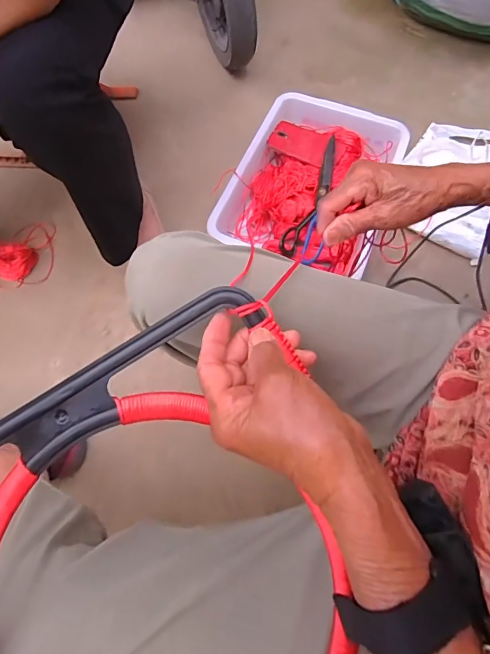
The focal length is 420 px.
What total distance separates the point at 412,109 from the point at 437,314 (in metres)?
0.887

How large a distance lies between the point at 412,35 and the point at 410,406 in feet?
3.753

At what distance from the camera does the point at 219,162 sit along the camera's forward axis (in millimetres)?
971

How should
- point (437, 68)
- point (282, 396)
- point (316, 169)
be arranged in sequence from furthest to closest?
1. point (437, 68)
2. point (316, 169)
3. point (282, 396)

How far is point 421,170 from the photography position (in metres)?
0.375

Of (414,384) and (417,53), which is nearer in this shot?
(414,384)

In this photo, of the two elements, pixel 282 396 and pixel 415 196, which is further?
pixel 415 196

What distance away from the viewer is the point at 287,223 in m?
0.834

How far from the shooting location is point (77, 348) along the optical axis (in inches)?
33.52

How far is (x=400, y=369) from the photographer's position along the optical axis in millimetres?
392

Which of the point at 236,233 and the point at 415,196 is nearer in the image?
the point at 415,196

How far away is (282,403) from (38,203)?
1.038 m

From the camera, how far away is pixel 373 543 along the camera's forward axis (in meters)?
0.249

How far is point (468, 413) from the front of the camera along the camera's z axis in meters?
0.359

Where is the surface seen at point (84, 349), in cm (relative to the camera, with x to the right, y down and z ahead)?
(-31.6, 2.3, 85.7)

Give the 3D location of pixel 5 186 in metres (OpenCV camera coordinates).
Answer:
(-0.607, -0.371, 1.003)

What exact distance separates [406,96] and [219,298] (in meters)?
1.031

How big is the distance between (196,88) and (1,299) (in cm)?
70.5

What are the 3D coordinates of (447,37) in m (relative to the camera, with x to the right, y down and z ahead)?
(0.563, -0.806, 1.012)

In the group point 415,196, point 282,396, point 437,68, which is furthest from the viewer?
point 437,68

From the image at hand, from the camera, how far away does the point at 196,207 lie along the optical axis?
96.8 cm

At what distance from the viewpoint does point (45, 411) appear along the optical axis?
32.7 cm

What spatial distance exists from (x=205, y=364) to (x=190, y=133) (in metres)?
0.858
